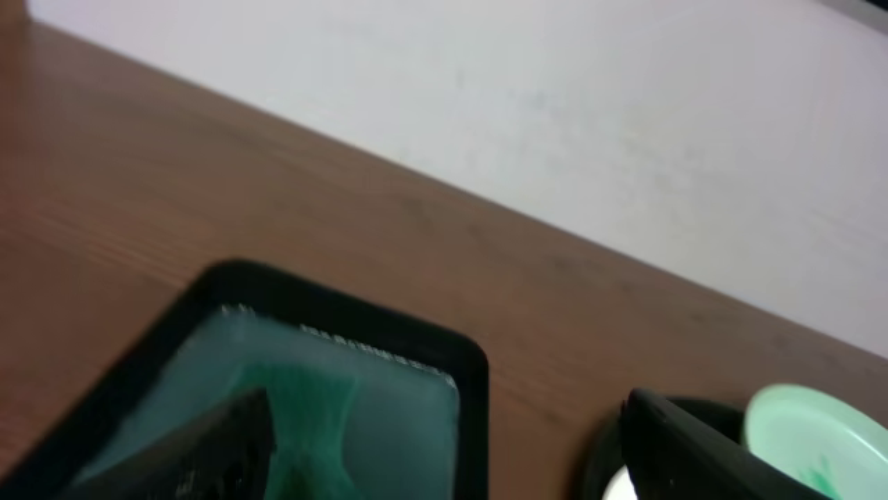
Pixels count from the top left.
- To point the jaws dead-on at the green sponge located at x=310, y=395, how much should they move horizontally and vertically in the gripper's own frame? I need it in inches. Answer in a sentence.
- Aligning the claw with the green sponge located at x=310, y=395 in the gripper's own frame takes 2.9 in left and 4.1 in down.
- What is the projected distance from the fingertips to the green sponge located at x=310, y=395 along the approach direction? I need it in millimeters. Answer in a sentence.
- Moving straight along its axis, the tool tip reaches the level of the green sponge located at x=310, y=395 after 111 mm.
